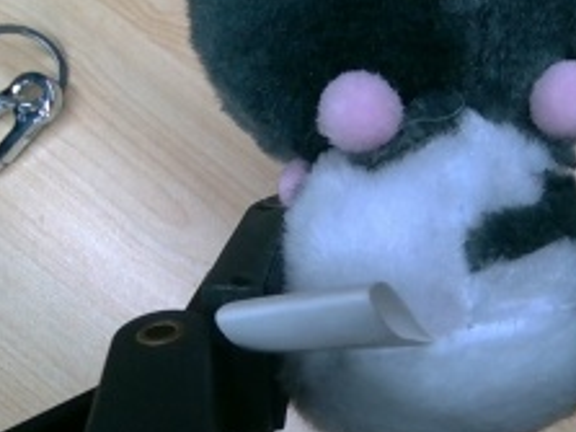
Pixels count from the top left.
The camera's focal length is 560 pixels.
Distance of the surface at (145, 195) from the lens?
211mm
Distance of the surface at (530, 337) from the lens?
64mm
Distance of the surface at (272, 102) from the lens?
69mm
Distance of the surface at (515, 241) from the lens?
61mm
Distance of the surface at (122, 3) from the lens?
221mm
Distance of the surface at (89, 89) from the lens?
220mm
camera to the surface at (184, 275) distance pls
205mm
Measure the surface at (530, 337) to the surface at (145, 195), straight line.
168mm
